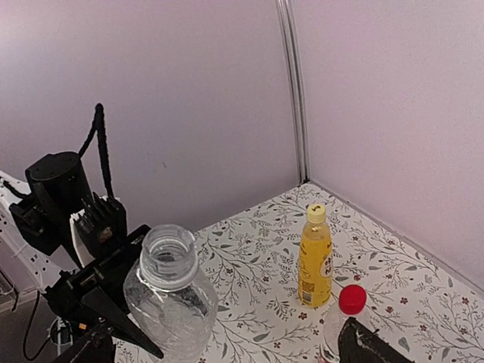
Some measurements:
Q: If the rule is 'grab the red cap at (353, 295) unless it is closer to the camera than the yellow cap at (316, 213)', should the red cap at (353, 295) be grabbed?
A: no
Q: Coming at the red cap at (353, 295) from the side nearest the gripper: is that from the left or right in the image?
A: left
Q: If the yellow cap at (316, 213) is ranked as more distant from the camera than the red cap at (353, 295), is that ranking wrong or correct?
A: correct
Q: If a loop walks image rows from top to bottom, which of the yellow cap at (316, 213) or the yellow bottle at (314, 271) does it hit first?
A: the yellow cap
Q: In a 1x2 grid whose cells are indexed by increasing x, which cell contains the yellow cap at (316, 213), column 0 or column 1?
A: column 1
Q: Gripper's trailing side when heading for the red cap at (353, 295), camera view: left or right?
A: left
